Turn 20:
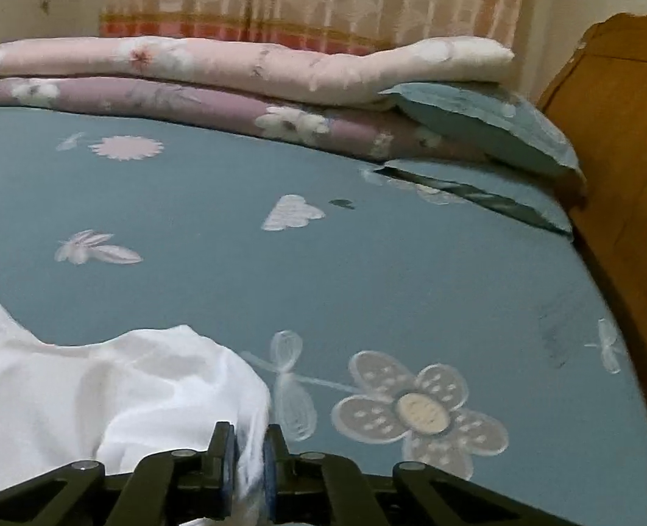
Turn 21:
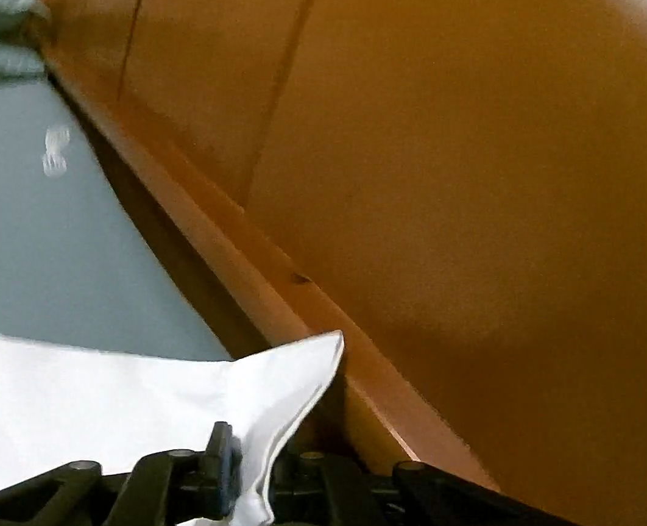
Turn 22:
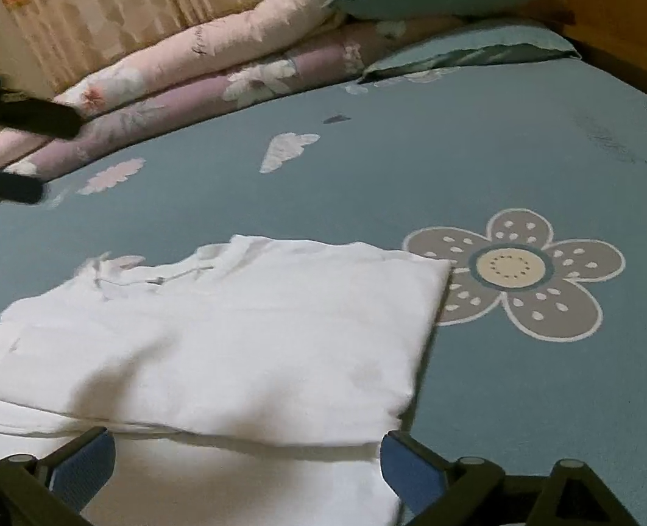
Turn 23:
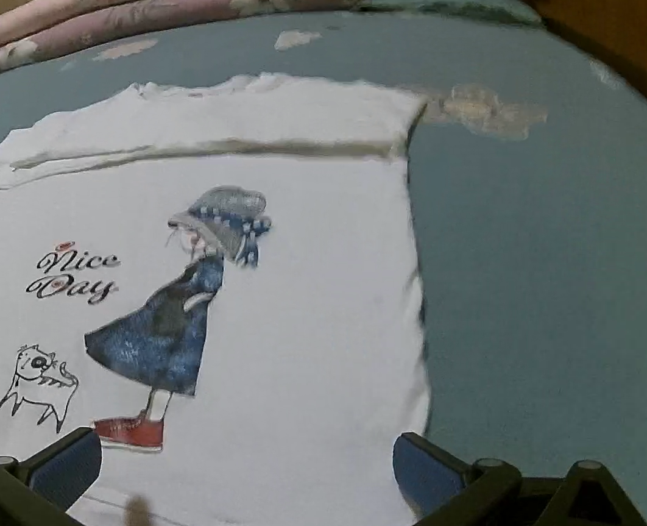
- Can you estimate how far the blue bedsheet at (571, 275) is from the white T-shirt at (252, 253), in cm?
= 18
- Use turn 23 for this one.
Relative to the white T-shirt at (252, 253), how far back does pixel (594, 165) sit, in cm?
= 8
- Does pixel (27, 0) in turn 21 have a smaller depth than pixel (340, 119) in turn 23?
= No.
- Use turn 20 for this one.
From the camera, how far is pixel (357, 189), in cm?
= 80
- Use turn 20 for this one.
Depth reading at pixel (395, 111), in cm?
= 99
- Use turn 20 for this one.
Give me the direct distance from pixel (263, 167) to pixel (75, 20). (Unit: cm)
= 247
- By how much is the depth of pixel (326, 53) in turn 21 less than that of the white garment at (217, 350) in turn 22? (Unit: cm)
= 7
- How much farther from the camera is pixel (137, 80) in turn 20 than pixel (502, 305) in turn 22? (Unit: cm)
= 77
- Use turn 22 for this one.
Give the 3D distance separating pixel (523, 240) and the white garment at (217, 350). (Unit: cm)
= 22
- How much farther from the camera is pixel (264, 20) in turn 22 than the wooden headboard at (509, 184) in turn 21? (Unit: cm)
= 67
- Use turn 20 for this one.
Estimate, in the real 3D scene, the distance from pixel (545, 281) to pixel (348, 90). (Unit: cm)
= 55
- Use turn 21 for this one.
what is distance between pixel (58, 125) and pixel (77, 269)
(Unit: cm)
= 31
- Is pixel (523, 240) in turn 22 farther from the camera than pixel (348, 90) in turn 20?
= No.
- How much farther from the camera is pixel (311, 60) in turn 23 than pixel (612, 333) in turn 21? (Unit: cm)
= 45
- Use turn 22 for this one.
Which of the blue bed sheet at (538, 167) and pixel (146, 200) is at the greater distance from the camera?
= pixel (146, 200)
